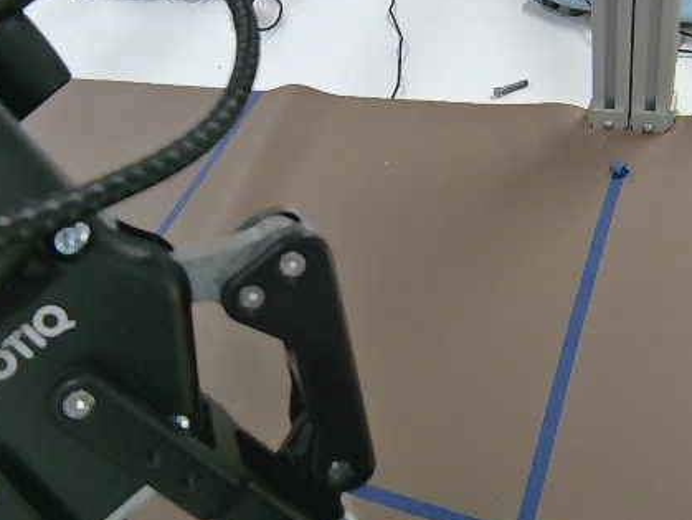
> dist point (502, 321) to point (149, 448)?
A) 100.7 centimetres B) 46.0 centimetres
B)
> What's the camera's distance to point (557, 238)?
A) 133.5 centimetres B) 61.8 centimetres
B)
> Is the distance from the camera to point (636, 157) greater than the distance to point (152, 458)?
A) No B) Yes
B)
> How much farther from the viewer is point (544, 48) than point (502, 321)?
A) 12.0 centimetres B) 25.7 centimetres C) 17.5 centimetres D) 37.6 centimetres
D)
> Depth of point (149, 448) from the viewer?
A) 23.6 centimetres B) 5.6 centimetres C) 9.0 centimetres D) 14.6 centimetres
D)
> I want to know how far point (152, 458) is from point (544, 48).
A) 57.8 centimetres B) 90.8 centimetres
B)
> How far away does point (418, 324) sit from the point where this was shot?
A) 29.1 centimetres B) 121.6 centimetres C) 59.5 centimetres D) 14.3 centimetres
C)
